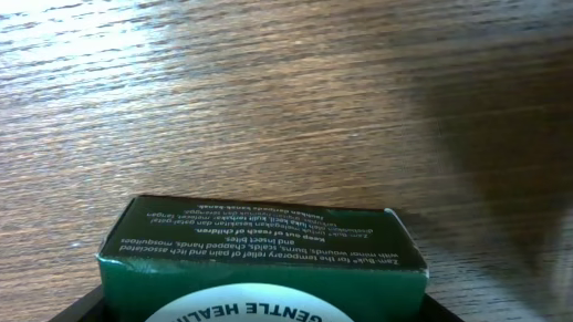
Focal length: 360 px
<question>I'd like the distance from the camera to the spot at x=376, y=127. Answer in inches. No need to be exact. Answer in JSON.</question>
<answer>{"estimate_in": 3}</answer>
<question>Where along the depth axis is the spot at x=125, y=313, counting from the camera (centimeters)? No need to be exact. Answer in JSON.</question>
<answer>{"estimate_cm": 7}</answer>
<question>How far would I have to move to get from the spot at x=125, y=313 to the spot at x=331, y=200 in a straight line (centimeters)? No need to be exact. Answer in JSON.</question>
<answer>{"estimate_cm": 5}</answer>
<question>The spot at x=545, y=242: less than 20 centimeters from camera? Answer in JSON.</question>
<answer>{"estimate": true}</answer>
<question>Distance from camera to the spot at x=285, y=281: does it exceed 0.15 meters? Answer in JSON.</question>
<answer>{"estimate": false}</answer>
